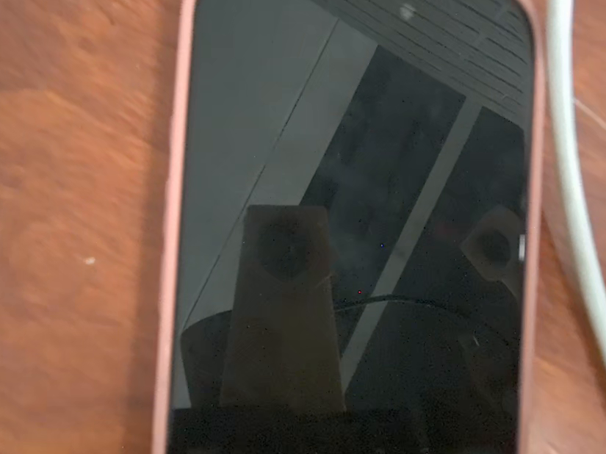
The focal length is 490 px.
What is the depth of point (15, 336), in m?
0.102
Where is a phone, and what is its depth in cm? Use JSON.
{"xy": [349, 272], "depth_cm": 10.9}
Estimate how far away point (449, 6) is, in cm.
11.4
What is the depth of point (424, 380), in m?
0.109
